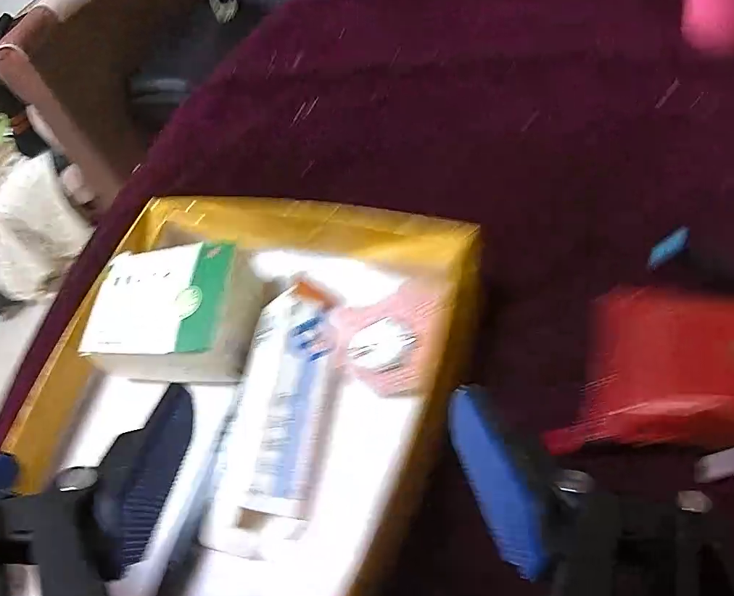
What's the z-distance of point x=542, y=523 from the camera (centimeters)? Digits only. 7.0
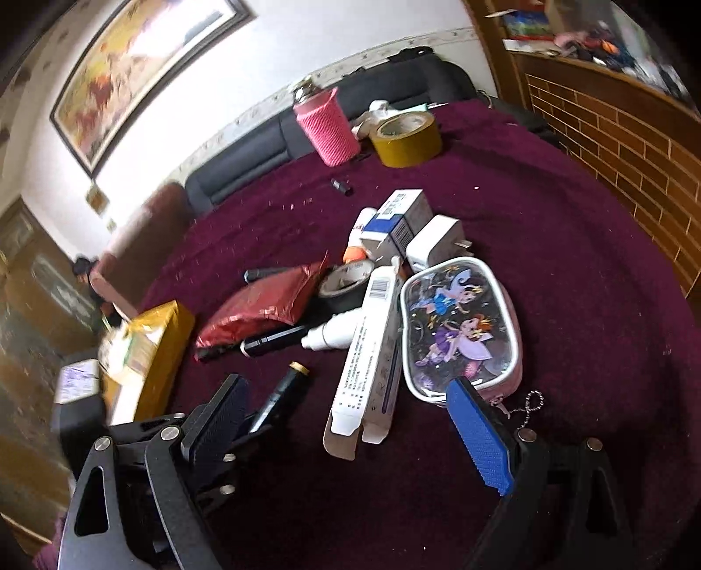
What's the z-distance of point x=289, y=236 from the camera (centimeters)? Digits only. 37.8
